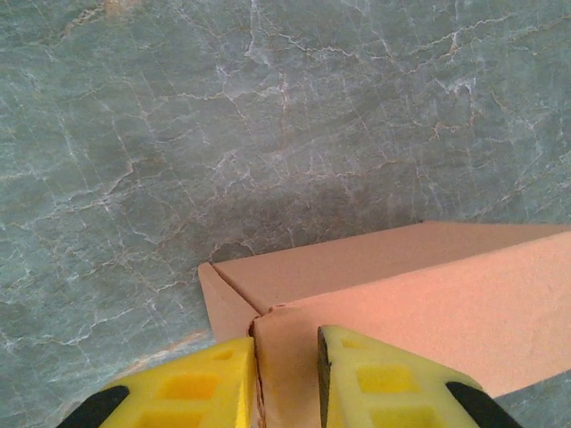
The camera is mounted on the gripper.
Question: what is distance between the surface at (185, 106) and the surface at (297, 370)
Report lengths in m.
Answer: They're about 0.135m apart.

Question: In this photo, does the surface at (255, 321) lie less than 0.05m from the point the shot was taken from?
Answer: no

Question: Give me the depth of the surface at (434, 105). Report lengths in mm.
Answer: About 226mm from the camera.

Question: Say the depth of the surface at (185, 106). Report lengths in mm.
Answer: The depth is 173mm.

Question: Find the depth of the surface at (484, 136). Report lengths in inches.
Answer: 9.6in or so.

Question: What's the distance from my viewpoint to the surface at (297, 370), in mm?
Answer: About 93mm.

